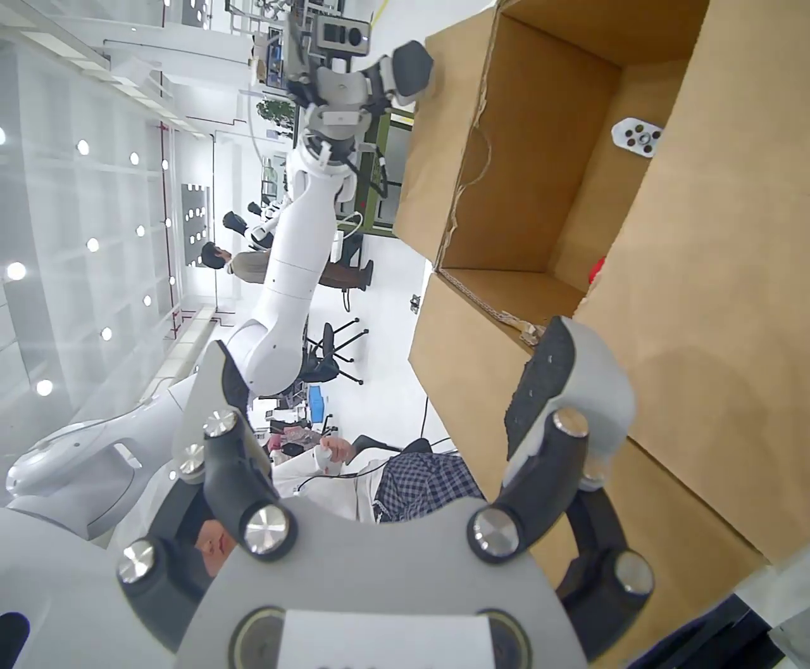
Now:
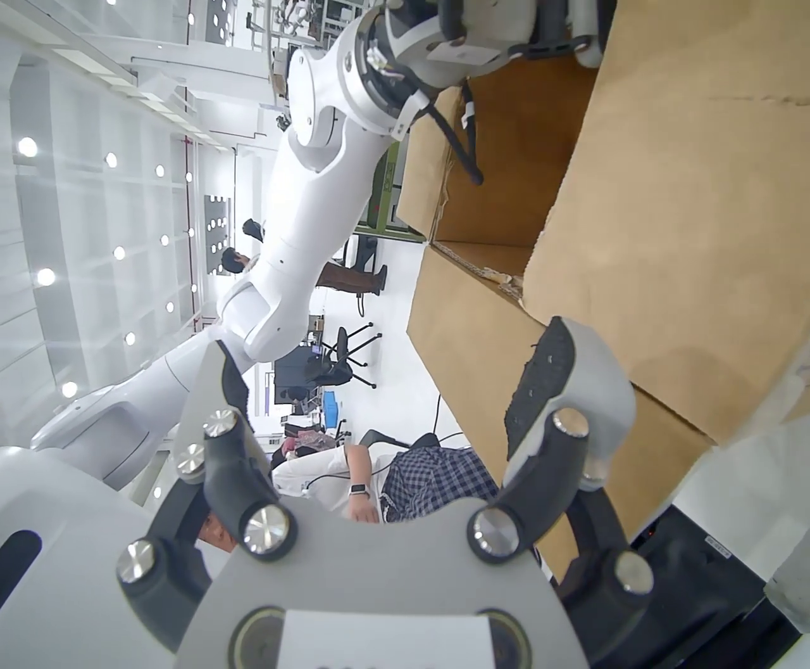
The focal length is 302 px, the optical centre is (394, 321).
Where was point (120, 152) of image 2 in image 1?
[92, 140]
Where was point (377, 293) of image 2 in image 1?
[363, 288]
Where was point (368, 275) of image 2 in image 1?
[354, 270]
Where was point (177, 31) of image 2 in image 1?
[152, 13]
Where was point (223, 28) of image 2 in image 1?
[200, 10]
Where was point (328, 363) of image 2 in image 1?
[314, 359]
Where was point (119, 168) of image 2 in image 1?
[91, 156]
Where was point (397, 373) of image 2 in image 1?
[383, 368]
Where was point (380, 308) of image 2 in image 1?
[366, 303]
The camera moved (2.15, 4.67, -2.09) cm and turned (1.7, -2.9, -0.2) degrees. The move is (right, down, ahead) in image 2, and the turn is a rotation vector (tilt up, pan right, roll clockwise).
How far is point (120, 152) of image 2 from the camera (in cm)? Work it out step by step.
Match in image 1: (92, 140)
Lens distortion: too large to triangulate
Estimated depth: about 441.9 cm
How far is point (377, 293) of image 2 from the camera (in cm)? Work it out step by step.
Match in image 1: (363, 288)
Lens distortion: small
Without the rotation = (363, 288) rotated by (-1.7, 2.9, 0.2) degrees = (379, 297)
Disparity in y = 297 - 293 = 4 px, too small to triangulate
Estimated depth: about 319.1 cm
